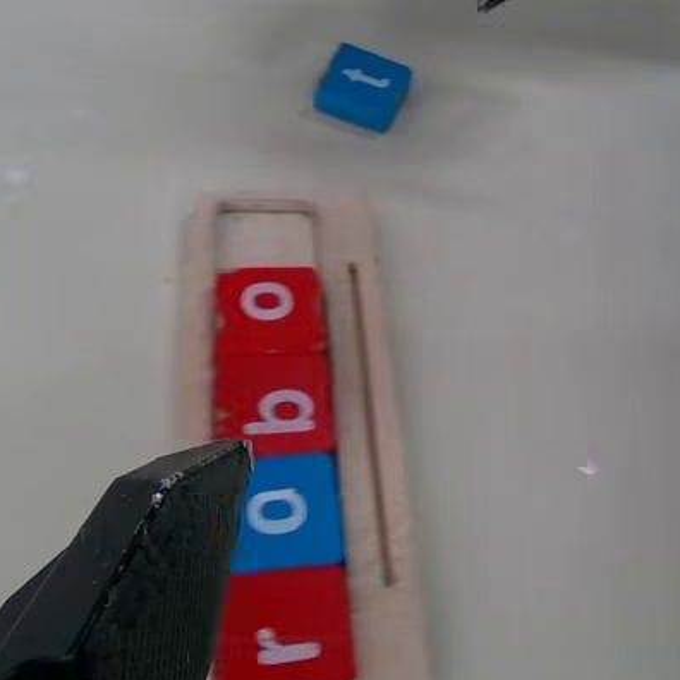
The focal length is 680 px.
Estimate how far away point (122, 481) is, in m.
0.076
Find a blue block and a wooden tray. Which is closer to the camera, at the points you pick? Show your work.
Blue block: at (363, 90), depth ≈ 24.1 cm
Wooden tray: at (234, 230), depth ≈ 21.6 cm
Compare the depths: 21.6 < 24.1
Closer to the camera: wooden tray
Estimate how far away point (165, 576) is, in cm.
7.1
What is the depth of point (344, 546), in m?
0.164
